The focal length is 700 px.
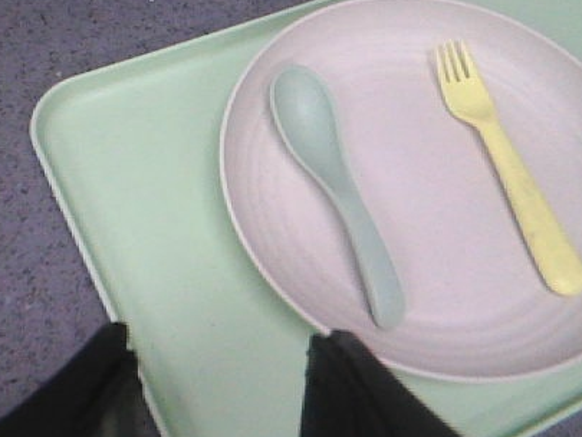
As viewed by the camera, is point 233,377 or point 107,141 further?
point 107,141

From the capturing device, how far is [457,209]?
0.382 m

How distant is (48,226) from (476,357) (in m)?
0.216

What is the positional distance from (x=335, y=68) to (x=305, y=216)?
100mm

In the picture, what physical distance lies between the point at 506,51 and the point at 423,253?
5.44 inches

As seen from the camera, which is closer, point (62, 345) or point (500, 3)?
point (62, 345)

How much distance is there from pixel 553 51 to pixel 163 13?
0.225 metres

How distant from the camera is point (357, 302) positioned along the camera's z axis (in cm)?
34.6

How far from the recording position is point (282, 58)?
39.5 cm

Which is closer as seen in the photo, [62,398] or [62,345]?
[62,398]

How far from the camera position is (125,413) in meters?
0.104

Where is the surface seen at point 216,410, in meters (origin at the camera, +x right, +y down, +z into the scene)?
(-0.034, 0.086, 0.315)

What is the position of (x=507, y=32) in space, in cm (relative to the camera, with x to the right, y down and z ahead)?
(12.3, -10.6, 41.5)

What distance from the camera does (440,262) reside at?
36.6 cm

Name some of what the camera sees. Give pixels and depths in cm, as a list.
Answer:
- yellow fork [509, 167]: 39.1 cm
- grey-green spoon [336, 187]: 36.9 cm

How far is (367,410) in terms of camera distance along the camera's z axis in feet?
0.305

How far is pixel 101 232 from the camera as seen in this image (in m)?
0.343

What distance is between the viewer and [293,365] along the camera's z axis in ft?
1.083
